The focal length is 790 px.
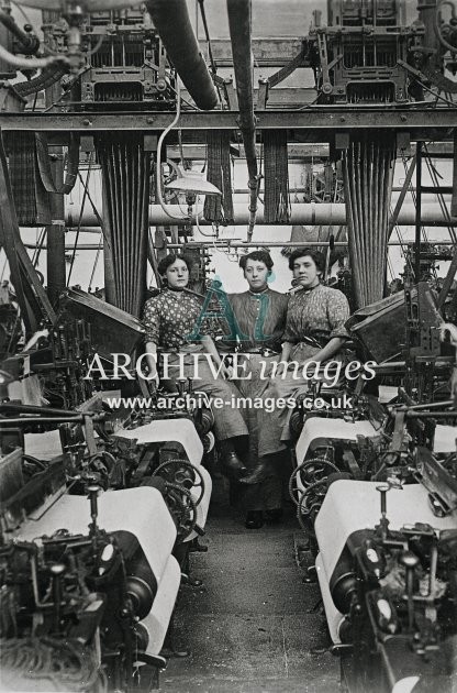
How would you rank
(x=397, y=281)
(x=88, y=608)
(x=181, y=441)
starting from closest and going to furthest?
(x=88, y=608), (x=181, y=441), (x=397, y=281)

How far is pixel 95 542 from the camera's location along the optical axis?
2.36 m

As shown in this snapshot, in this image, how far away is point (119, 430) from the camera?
4.48 m

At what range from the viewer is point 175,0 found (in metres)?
2.17

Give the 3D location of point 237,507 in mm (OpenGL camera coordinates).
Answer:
(68, -1167, -5758)

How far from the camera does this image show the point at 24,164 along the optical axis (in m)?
5.25

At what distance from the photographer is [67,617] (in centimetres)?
212

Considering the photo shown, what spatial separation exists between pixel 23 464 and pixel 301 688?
4.91ft

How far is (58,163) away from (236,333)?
6.37ft

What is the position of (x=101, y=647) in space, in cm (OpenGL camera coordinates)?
(-36, -84, -223)

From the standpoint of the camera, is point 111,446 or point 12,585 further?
point 111,446

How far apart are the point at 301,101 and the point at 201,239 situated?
4.39 m

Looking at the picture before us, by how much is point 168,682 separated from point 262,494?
2.34 m

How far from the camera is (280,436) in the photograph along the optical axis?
18.2ft

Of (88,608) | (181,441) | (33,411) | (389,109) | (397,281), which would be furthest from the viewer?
(397,281)

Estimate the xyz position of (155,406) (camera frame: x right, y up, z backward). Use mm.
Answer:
(-466, -382, -5070)

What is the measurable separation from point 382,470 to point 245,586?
1.28 metres

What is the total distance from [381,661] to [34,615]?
91 centimetres

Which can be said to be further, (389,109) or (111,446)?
(389,109)

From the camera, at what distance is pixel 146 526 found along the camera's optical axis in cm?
292

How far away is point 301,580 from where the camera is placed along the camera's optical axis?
4.34 meters

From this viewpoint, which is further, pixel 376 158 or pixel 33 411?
pixel 376 158

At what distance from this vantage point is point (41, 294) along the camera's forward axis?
15.3 ft
